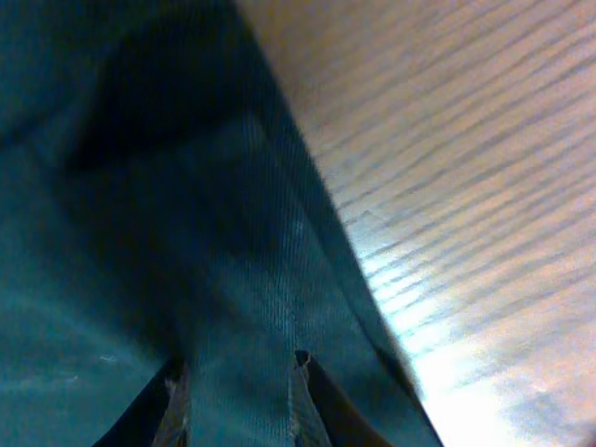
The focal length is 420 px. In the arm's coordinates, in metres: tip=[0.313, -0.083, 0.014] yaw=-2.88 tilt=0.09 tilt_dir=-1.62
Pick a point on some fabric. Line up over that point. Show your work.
Fabric: pixel (82, 232)
Spot straight below the gripper: (234, 324)
Offset right in the image ≈ -0.039 m
Offset up in the image ≈ 0.028 m
Image right, in the arm's axes = (cos(yaw), sin(yaw)) = (cos(-2.88), sin(-2.88)) = (-0.966, -0.259)
Image up, in the arm's axes = (-sin(yaw), cos(yaw)) = (0.259, -0.966)
Move = offset right × image right + offset up × image up = -0.039 × (-0.966, -0.259) + 0.028 × (0.259, -0.966) = (0.045, -0.017) m
New position = tip + move = (0.313, -0.083) + (0.045, -0.017) = (0.358, -0.100) m
Length of the move = √(0.045² + (-0.017)²) = 0.048 m
Already lined up (within 0.02 m)? 0.048 ≥ 0.02, so no
